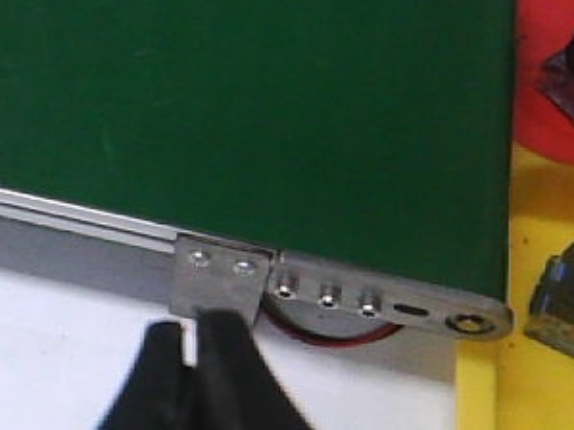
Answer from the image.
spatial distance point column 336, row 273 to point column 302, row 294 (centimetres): 1.6
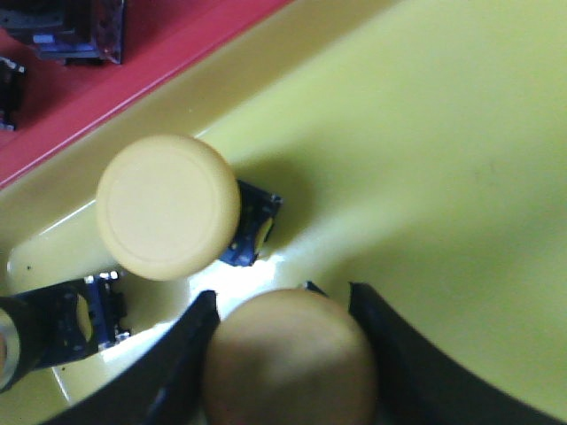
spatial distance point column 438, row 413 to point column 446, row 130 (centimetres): 13.7
